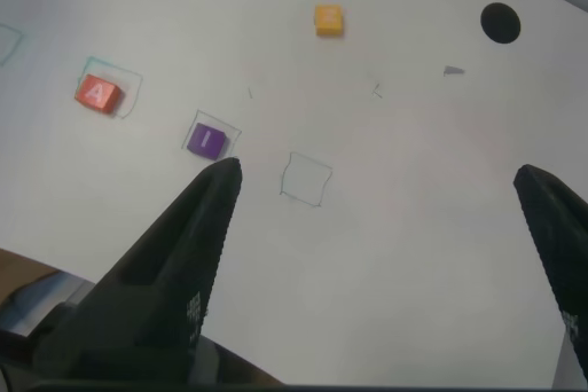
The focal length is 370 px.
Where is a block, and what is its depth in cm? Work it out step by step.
Location: (98, 93)
Edge pixels: (92, 108), (104, 80)
Size in pixels = √((104 - 92)² + (108 - 80)²) = 30 px
Real size ≈ 3.0 cm
Distance from the camera = focal length × real size / size in pixels = 370 × 3.0 / 30 = 37.0 cm
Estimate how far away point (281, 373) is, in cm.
38.5
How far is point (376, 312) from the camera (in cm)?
41.2
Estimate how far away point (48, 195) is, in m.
0.37
